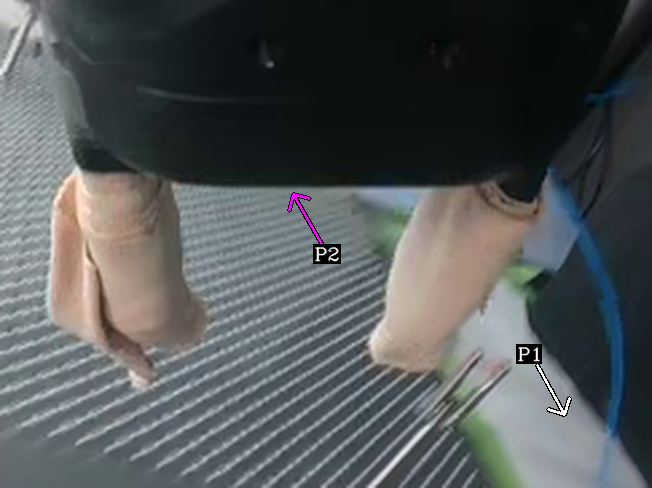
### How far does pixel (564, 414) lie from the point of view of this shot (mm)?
1064

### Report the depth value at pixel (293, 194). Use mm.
1105

